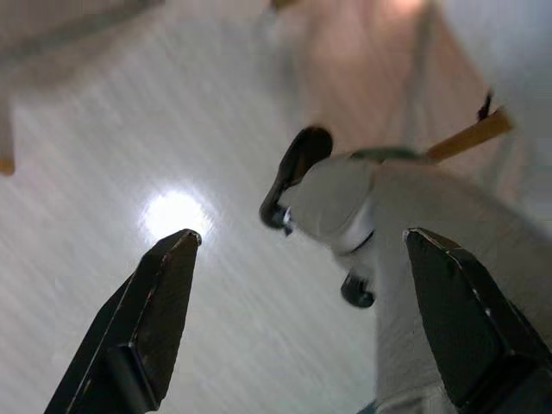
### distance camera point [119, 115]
564mm

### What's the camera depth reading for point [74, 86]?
547mm

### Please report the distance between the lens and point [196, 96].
578mm

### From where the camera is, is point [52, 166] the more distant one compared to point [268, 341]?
no

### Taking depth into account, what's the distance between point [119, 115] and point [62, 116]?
84mm

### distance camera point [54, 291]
602mm

